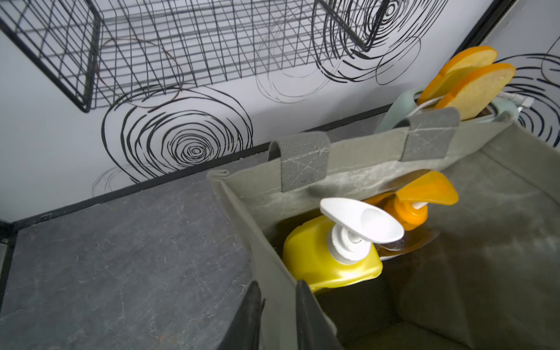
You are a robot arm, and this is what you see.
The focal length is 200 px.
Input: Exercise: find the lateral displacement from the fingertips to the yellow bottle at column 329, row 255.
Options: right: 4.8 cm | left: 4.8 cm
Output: right: 4.8 cm
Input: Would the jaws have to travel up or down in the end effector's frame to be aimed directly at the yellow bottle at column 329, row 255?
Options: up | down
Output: down
